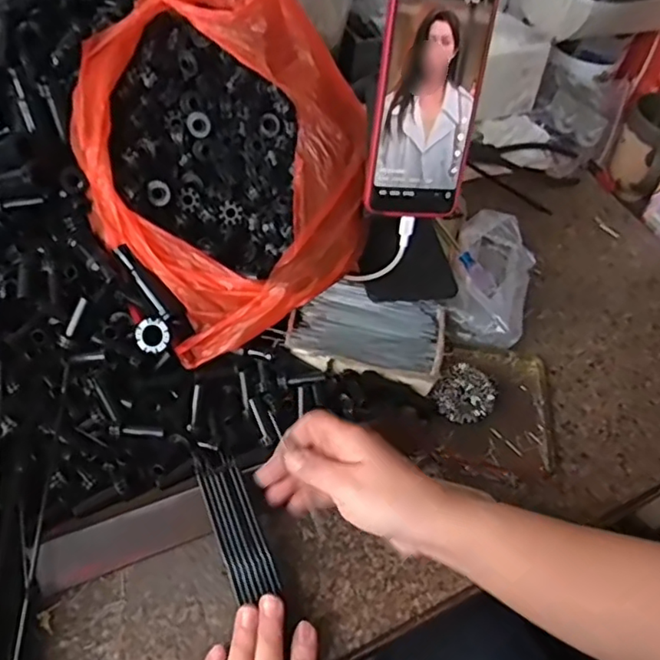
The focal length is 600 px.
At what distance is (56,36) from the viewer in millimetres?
545

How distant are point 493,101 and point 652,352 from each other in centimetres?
33.4

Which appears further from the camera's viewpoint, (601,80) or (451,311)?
(601,80)

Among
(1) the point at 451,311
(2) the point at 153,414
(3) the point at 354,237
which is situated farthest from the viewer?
(1) the point at 451,311

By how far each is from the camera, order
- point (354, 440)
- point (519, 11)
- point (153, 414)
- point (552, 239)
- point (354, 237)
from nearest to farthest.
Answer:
point (354, 440) < point (153, 414) < point (354, 237) < point (552, 239) < point (519, 11)

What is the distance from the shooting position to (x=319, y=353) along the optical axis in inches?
18.80

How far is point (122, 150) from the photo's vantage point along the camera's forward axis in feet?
1.585

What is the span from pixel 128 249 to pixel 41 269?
0.213 feet

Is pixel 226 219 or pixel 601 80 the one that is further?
pixel 601 80

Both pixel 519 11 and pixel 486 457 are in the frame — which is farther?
pixel 519 11

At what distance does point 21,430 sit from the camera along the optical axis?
1.303 feet

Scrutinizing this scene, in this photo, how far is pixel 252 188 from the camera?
505mm

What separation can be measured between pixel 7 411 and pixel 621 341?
53.2cm

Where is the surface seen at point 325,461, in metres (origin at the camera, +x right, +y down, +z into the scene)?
(-0.003, 0.081, 0.365)

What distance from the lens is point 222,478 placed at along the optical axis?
1.319 feet

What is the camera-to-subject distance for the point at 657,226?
728mm

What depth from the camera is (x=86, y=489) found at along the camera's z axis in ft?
1.340

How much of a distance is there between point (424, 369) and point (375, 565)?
0.530ft

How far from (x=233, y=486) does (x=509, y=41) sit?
545 mm

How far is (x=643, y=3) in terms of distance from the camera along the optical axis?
2.258ft

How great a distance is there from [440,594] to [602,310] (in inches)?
13.49

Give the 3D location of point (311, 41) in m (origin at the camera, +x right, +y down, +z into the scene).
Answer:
(-0.013, -0.215, 0.473)

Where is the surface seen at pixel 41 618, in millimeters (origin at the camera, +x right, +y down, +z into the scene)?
(-183, 183, 368)
